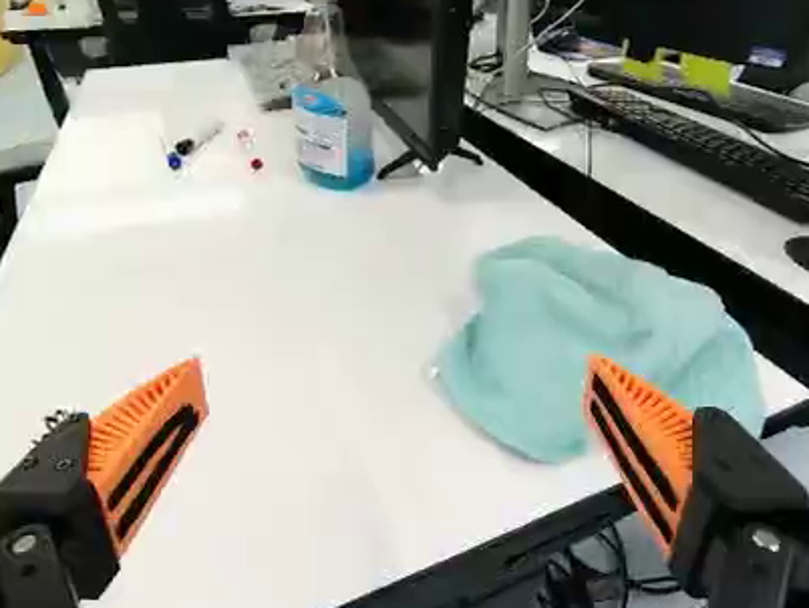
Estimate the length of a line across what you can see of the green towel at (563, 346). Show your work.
True span ≈ 22.3 cm
Edges: (437, 365), (734, 322)
Span in pixels = √((734 - 437)² + (365 - 322)²) = 300 px
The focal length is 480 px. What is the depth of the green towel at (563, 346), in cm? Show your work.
Distance from the camera = focal length · true span / span in pixels = 480 · 22.3 / 300 = 35.7 cm
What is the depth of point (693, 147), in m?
0.649
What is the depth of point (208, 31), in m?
1.507
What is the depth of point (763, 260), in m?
0.480
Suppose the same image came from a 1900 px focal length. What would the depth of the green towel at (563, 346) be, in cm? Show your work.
Distance from the camera = focal length · true span / span in pixels = 1900 · 22.3 / 300 = 141.2 cm
